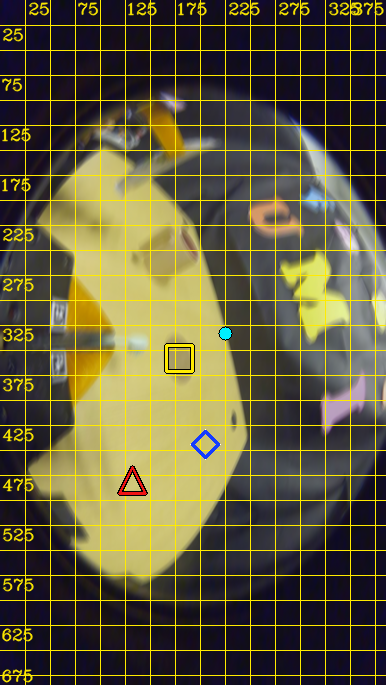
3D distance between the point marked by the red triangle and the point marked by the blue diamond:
21.9 centimeters.
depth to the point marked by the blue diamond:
32.9 centimeters.
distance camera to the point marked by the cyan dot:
68.0 centimeters.
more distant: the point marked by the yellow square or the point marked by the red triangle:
The point marked by the yellow square.
